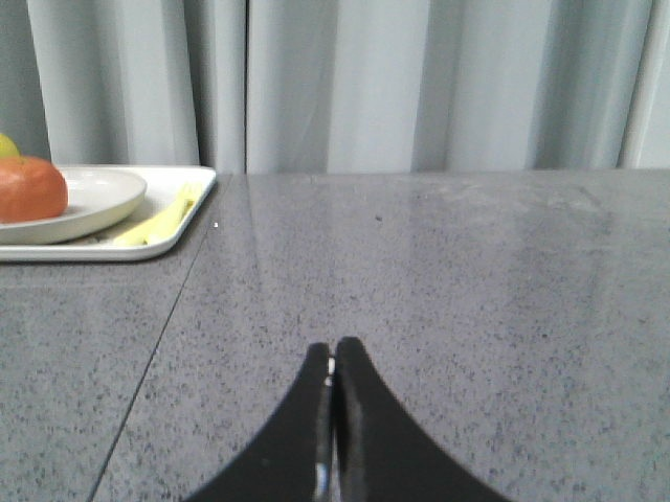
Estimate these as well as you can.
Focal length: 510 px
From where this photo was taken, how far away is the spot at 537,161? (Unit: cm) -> roughly 75.1 cm
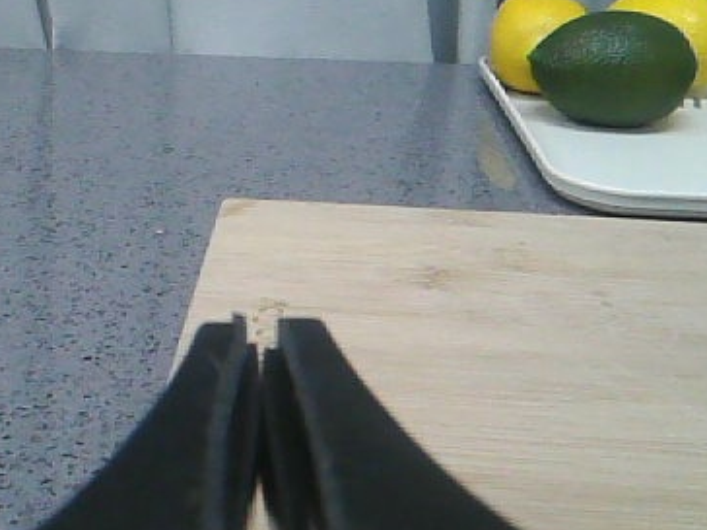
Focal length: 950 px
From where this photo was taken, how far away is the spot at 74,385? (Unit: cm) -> roughly 29.1 cm
